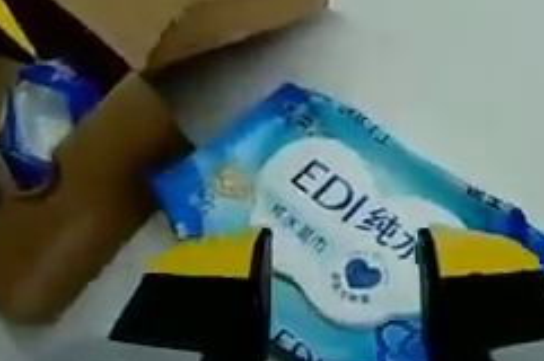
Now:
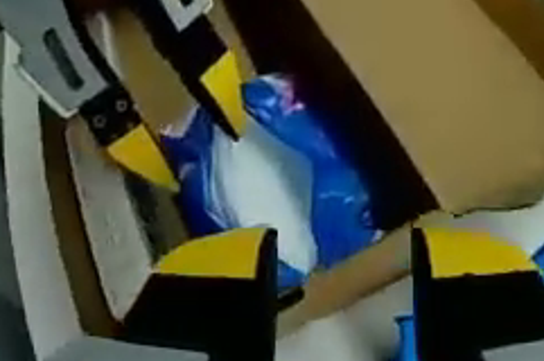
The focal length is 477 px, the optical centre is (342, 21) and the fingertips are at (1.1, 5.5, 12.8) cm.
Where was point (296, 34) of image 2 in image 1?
[58, 23]
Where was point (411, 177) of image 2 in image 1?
[119, 63]
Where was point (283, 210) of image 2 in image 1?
[62, 135]
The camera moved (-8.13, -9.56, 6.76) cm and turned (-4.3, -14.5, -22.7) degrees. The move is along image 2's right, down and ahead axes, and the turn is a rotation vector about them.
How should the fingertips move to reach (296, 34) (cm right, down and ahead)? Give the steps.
Same point in image 1: (58, 23)
Lens distortion: too large to triangulate
Depth by eye ~ 27.0 cm
Right of the camera = (x - centre x) * depth / focal length = (296 - 342) * 27.0 / 477 = -2.6 cm
Down from the camera = (y - centre y) * depth / focal length = (34 - 21) * 27.0 / 477 = 0.7 cm
Offset = (right, down, depth) - fingertips = (-2.6, 0.7, 27.0) - (1.1, 5.5, 12.8) = (-3.7, -4.8, 14.2) cm
If I closed now, would that point be between the fingertips? no
